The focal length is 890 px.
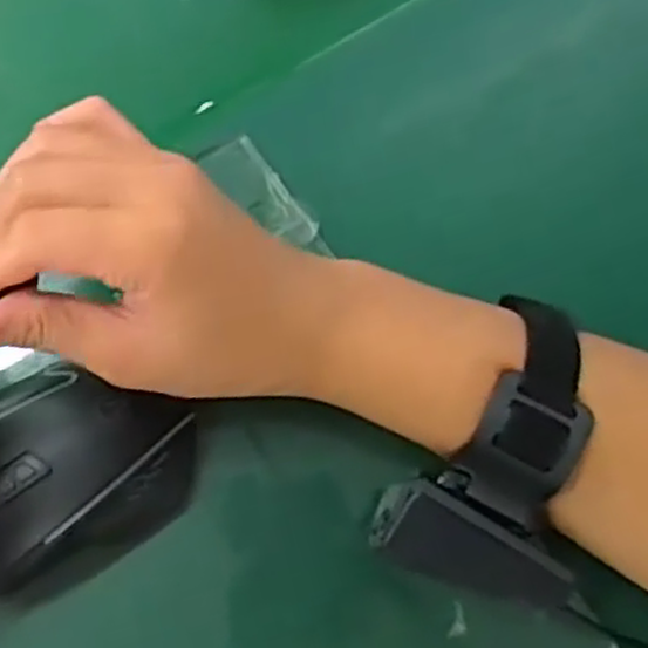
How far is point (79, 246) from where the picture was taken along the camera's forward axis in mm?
273

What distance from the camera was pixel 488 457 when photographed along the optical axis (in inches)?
13.12

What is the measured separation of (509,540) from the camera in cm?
33.8

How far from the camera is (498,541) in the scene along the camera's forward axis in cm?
33.9

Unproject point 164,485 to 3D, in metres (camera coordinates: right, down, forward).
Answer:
(-0.065, 0.064, 0.365)

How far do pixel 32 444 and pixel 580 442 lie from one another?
0.205 meters

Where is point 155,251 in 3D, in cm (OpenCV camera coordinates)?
(-5.4, -2.3, 27.6)

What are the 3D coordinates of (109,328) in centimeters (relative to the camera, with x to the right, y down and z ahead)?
(-7.4, 0.1, 30.2)

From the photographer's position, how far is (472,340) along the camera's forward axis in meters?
0.335

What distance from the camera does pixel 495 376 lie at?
33.1 centimetres

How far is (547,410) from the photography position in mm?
324

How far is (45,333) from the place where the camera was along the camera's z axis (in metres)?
0.297

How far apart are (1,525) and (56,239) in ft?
0.437

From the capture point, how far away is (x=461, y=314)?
341 millimetres

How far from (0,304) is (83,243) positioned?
0.137 feet

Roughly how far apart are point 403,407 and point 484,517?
0.048 m
